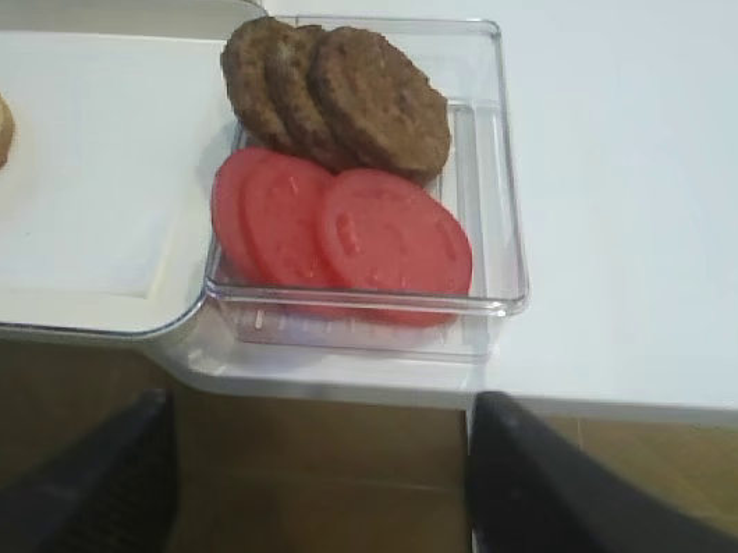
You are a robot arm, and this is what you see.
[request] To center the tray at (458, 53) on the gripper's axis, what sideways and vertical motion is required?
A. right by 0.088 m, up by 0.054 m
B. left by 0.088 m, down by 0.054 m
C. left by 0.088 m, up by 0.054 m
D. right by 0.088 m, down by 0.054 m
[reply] A
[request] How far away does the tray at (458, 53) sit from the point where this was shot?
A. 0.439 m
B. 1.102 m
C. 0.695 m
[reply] A
